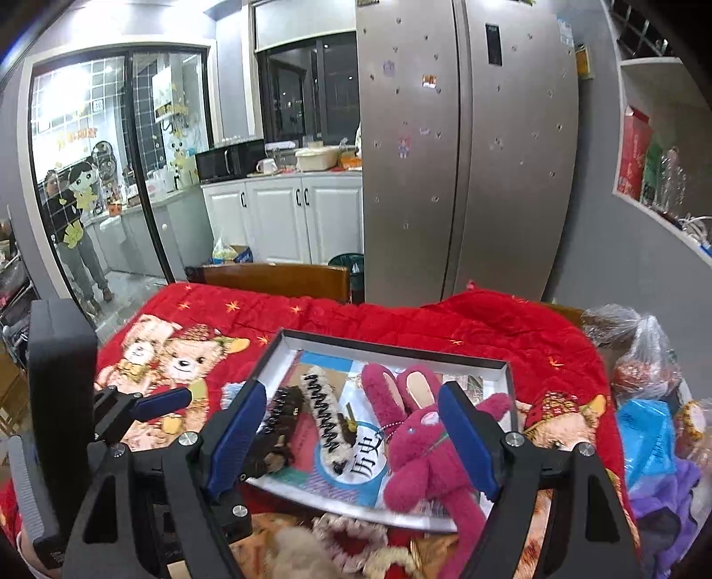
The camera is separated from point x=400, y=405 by 27 centimeters.
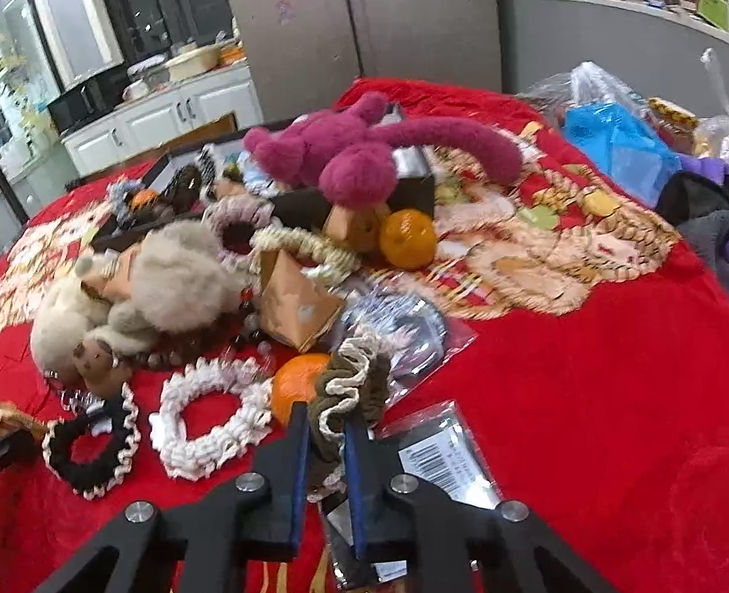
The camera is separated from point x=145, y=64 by 149 centimeters.
